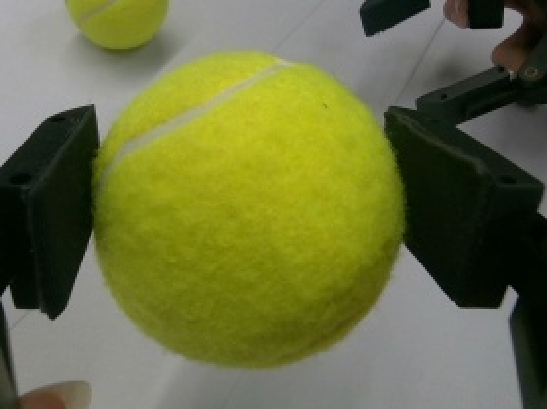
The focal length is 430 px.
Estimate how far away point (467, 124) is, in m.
0.29
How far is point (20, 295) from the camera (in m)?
0.08
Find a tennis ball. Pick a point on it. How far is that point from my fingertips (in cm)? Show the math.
Where the fingertips would meet: at (231, 154), depth ~ 10.8 cm
Tennis ball: at (248, 189), depth ~ 7.5 cm
Forward = object depth - fingertip depth = 7.5 - 10.8 = -3.3 cm
Right of the fingertips ~ 0.2 cm
Down from the fingertips ~ 0.8 cm
Straight-line distance = sqrt(forward**2 + right**2 + down**2) = sqrt((-3.3)**2 + 0.2**2 + 0.8**2) = 3.4 cm
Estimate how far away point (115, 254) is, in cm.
8.7
